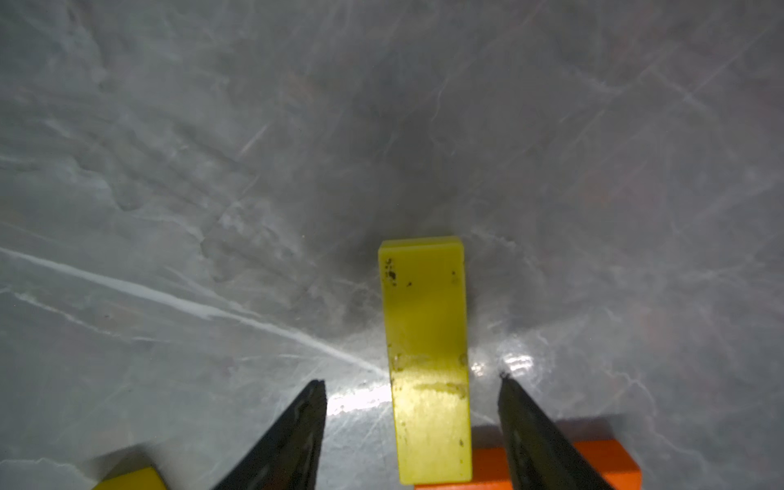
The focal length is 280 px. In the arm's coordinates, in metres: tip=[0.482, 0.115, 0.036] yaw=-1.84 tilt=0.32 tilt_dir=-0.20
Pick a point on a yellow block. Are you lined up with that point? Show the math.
Yellow block: at (426, 339)
Where the gripper would land: (402, 388)
Offset right in the picture: about 0.009 m
Offset up in the picture: about 0.018 m
Picture right, in the arm's axes = (cos(yaw), sin(yaw)) = (cos(-1.84), sin(-1.84)) = (-0.266, -0.964)
Picture up, in the arm's axes = (-sin(yaw), cos(yaw)) = (0.964, -0.266)
Move = offset right * picture right + offset up * picture up = 0.009 * (-0.266, -0.964) + 0.018 * (0.964, -0.266) = (0.015, -0.013) m
New position = tip + move = (0.482, 0.115) + (0.015, -0.013) = (0.497, 0.102) m
Length of the move = sqrt(0.015^2 + (-0.013)^2) = 0.01985 m
Lined up (within 0.02 m)? 0.01985 < 0.02, so yes
